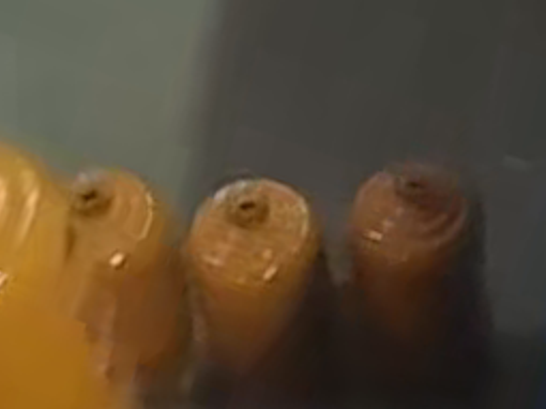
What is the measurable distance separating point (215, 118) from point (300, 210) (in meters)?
0.418

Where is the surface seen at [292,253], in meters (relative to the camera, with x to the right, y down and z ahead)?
(0.012, 0.030, 0.915)

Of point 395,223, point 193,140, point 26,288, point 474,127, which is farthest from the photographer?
point 193,140

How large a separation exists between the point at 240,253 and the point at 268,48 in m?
0.422

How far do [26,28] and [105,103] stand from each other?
0.366 ft

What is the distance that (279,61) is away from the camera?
1301 millimetres

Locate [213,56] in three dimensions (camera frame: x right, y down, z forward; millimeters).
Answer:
(-53, -132, 1339)

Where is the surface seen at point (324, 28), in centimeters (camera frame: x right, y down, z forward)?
(4.4, -15.2, 129.3)

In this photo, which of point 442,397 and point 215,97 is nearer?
point 442,397

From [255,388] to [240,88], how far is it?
0.369 metres

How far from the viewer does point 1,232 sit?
0.499 m

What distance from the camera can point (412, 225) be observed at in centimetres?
91.9

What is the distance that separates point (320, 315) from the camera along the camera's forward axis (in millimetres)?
998

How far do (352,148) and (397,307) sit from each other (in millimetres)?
324

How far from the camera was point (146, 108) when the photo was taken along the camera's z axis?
134.9cm

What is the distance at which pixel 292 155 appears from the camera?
125.8 centimetres

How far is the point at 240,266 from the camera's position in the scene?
92.5cm

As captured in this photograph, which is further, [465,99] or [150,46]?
[150,46]

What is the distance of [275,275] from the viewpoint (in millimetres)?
925

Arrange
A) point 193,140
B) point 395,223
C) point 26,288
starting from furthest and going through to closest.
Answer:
point 193,140
point 395,223
point 26,288

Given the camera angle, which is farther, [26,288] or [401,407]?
[401,407]

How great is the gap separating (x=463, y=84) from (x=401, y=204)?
31.3 cm

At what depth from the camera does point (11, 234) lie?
500mm
